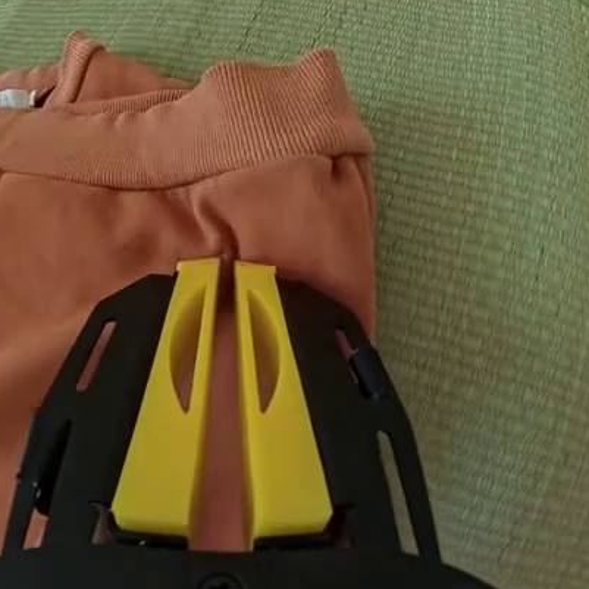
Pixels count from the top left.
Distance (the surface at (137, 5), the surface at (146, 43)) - 0.051m
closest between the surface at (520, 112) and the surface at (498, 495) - the surface at (498, 495)
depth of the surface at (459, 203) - 0.210m
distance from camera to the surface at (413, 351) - 0.197m
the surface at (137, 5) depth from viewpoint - 0.262m
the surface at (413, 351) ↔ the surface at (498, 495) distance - 0.085m
